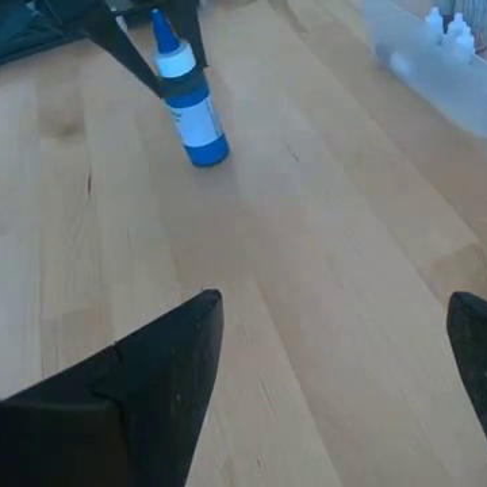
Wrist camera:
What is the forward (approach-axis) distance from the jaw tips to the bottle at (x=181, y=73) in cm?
22.3 centimetres

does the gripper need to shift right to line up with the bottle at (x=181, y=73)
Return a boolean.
False

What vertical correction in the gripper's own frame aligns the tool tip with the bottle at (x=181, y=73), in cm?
Up 5.9 centimetres

